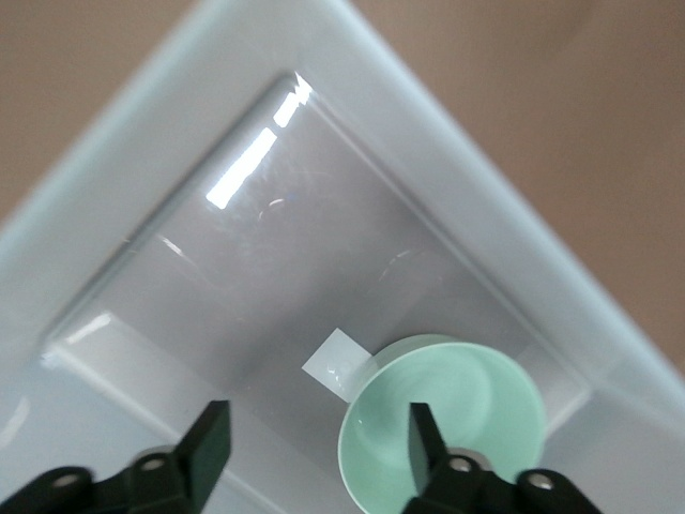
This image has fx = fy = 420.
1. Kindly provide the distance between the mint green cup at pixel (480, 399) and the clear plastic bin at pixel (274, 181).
about 18.7 centimeters
